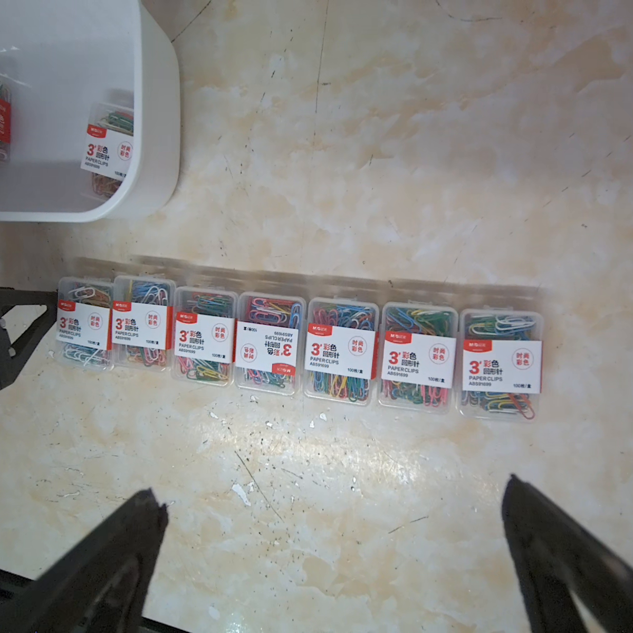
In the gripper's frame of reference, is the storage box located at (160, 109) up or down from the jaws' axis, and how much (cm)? Up 9.2cm
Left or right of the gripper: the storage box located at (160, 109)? Left
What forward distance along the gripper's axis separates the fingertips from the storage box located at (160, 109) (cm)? Approximately 21.7cm
